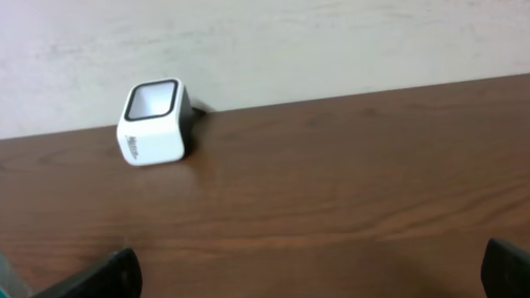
<question>Find the offset of the teal packet at <0, 290> from the fingertip point, expressed in the gripper frame.
(A) 19 centimeters to the left, 10 centimeters up, 8 centimeters forward
(B) 19 centimeters to the left, 10 centimeters down, 8 centimeters forward
(C) 19 centimeters to the right, 10 centimeters down, 8 centimeters forward
(D) 19 centimeters to the right, 10 centimeters up, 8 centimeters forward</question>
<answer>B</answer>
